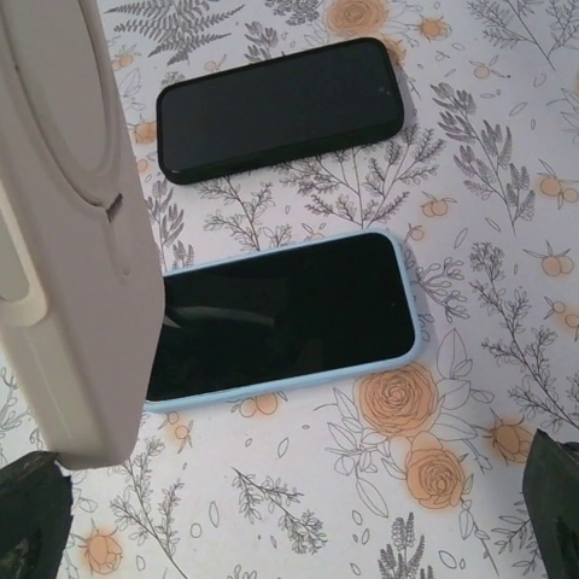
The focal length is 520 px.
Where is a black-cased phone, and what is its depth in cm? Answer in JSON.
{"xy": [308, 103], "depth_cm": 31.6}
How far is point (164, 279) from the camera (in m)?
0.29
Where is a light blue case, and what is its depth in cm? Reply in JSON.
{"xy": [233, 395], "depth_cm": 25.7}
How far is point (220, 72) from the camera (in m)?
0.34
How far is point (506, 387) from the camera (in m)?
0.25
